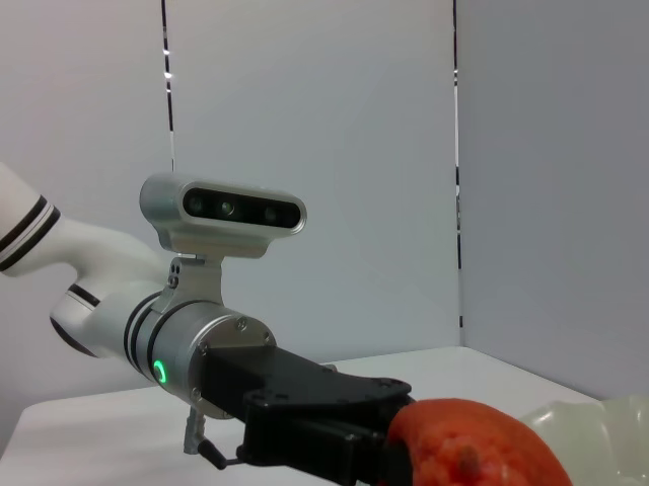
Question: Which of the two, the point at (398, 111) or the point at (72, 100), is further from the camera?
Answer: the point at (398, 111)

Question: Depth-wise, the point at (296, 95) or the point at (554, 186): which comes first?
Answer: the point at (554, 186)

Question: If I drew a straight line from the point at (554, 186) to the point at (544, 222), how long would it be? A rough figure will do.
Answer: 2in

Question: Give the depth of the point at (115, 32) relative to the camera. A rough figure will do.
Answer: 30in

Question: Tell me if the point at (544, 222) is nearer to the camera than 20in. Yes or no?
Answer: no

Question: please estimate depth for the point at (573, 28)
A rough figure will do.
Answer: 26in

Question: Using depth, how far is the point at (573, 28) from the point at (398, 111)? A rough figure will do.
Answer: 10in

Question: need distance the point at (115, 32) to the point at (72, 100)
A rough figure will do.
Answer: 4in

